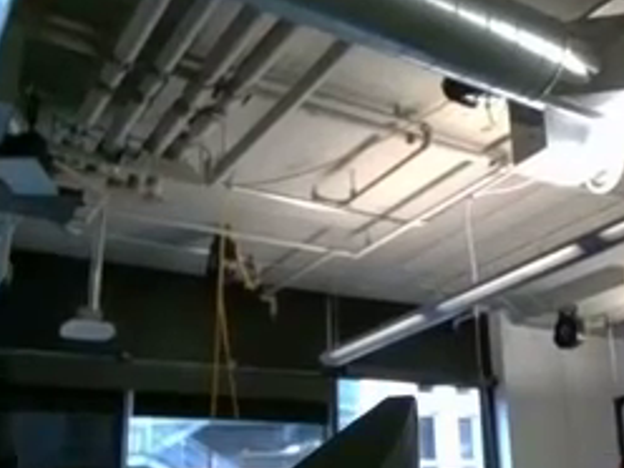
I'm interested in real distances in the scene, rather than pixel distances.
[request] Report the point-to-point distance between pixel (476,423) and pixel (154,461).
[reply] Approx. 1.79 m
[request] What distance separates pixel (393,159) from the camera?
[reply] Approx. 3.67 m
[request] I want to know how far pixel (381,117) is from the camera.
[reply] Approx. 3.43 m
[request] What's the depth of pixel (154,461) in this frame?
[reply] Approx. 4.32 m
